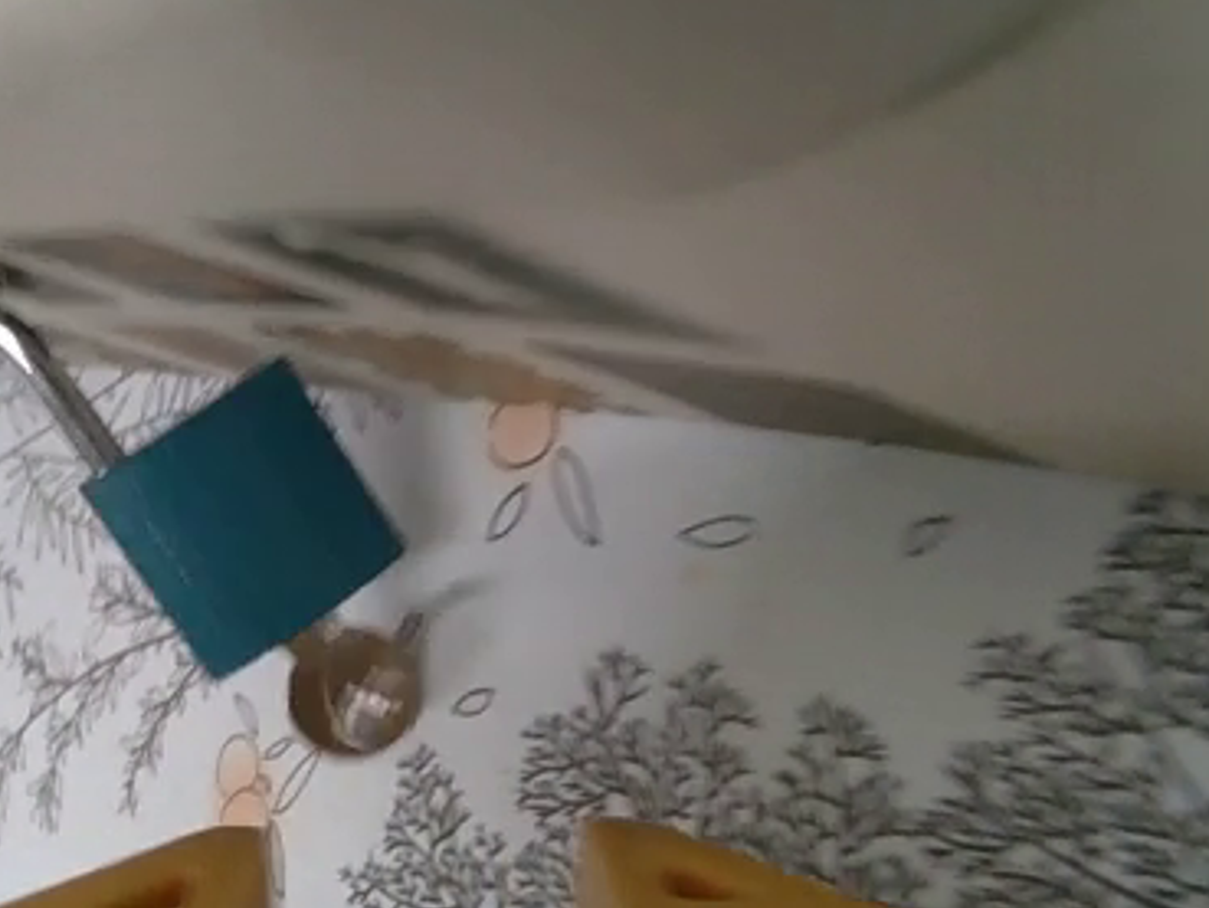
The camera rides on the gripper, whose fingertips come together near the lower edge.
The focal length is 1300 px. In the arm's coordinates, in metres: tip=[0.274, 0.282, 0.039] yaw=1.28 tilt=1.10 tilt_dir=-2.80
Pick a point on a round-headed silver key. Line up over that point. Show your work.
Round-headed silver key: at (355, 683)
Going straight down, the gripper lands at: (665, 895)
Offset right in the picture ~ -0.041 m
Offset up in the picture ~ 0.022 m
Picture right, in the arm's axes = (cos(yaw), sin(yaw)) = (cos(1.28), sin(1.28)) = (0.287, 0.958)
Picture up, in the arm's axes = (-sin(yaw), cos(yaw)) = (-0.958, 0.287)
Move = offset right * picture right + offset up * picture up = -0.041 * (0.287, 0.958) + 0.022 * (-0.958, 0.287) = (-0.033, -0.033) m
Goal = tip + move = (0.274, 0.282) + (-0.033, -0.033) = (0.241, 0.249) m
Distance to move = sqrt((-0.033)**2 + (-0.033)**2) = 0.047 m
Lined up before moving (within 0.02 m)? 0.047 >= 0.02, so no
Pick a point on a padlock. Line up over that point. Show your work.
Padlock: at (240, 516)
Going straight down, the gripper lands at: (665, 895)
Offset right in the picture ~ -0.031 m
Offset up in the picture ~ 0.036 m
Picture right, in the arm's axes = (cos(yaw), sin(yaw)) = (cos(1.28), sin(1.28)) = (0.287, 0.958)
Picture up, in the arm's axes = (-sin(yaw), cos(yaw)) = (-0.958, 0.287)
Move = offset right * picture right + offset up * picture up = -0.031 * (0.287, 0.958) + 0.036 * (-0.958, 0.287) = (-0.043, -0.019) m
Goal = tip + move = (0.274, 0.282) + (-0.043, -0.019) = (0.231, 0.263) m
Distance to move = sqrt((-0.043)**2 + (-0.019)**2) = 0.047 m
Lined up before moving (within 0.02 m)? 0.047 >= 0.02, so no
